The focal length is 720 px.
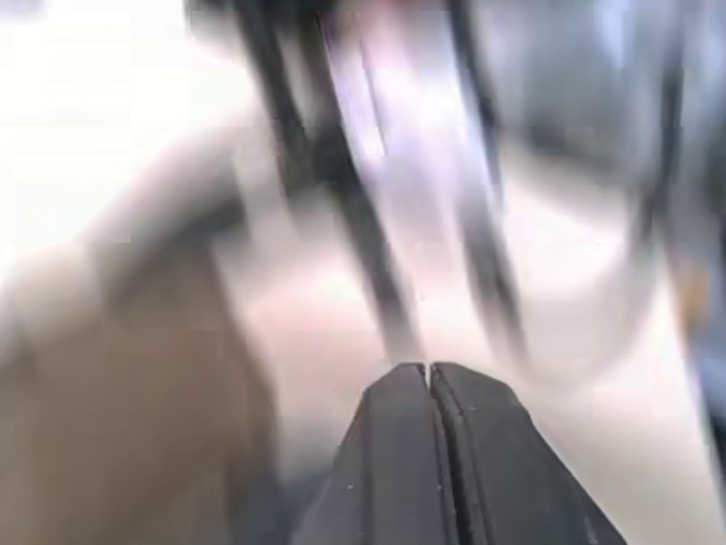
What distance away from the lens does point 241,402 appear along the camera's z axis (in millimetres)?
238

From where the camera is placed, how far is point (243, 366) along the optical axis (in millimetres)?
257

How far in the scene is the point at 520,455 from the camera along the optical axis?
0.219ft

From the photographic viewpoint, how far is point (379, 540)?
0.056 metres

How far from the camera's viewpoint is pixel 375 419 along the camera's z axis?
72 millimetres

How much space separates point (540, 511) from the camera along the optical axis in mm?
61

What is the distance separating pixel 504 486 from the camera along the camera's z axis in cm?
6.2

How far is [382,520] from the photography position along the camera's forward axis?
0.190ft

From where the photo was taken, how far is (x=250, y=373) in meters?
0.257
